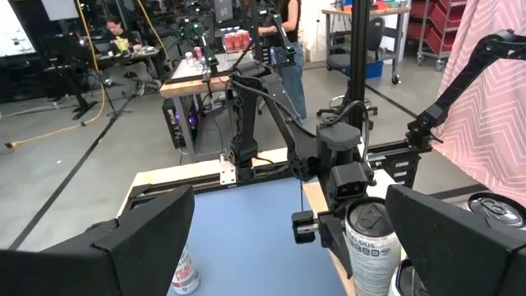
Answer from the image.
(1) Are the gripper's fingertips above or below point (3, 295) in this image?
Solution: Above.
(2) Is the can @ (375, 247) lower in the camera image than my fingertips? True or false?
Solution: True.
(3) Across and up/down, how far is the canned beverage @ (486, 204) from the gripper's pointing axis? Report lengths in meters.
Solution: Right: 0.239 m and down: 0.103 m.
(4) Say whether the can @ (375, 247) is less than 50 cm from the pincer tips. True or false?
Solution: True.
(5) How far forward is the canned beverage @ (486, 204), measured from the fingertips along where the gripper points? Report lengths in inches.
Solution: 6.4 in.
